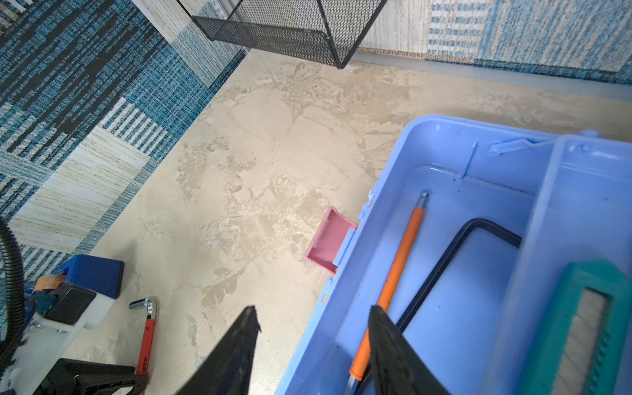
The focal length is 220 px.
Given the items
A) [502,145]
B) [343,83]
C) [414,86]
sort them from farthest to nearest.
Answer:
[343,83]
[414,86]
[502,145]

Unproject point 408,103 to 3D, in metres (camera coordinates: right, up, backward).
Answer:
(0.130, 0.116, -0.302)

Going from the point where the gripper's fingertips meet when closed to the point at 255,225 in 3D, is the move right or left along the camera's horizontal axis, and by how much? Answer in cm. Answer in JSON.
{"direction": "left", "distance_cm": 8.0}

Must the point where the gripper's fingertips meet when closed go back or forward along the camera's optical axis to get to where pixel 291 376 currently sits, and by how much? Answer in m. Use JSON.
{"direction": "forward", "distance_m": 0.063}

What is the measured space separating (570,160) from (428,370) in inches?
6.34

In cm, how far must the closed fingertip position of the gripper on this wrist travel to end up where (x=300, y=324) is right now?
16.8

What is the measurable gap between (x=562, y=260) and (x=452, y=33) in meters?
0.29

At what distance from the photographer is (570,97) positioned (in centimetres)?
23.0

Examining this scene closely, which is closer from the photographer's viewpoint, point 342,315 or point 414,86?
point 342,315

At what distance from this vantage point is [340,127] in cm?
33.0

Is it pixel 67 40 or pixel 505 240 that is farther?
pixel 67 40

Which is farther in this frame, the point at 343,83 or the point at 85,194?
the point at 85,194

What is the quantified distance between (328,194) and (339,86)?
18.4 cm

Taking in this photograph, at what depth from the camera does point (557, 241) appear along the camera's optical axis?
0.13 m

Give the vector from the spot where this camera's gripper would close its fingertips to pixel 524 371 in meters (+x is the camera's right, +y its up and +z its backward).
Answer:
(0.110, -0.035, -0.020)

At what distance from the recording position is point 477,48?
29.2cm

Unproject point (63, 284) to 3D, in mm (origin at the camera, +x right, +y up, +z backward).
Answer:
(-260, -88, -231)

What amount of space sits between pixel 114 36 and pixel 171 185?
0.888 feet

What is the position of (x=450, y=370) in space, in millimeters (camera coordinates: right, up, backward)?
(112, -134, -181)

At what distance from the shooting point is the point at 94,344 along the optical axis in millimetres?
342

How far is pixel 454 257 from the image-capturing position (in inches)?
8.25

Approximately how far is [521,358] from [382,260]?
12.2 centimetres

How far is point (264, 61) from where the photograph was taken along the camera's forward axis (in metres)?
0.48

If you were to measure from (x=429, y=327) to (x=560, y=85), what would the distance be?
29.2 centimetres

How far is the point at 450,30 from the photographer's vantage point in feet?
0.97

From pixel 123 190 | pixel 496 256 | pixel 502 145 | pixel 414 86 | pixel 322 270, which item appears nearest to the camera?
pixel 502 145

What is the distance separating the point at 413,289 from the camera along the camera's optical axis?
21.1 centimetres
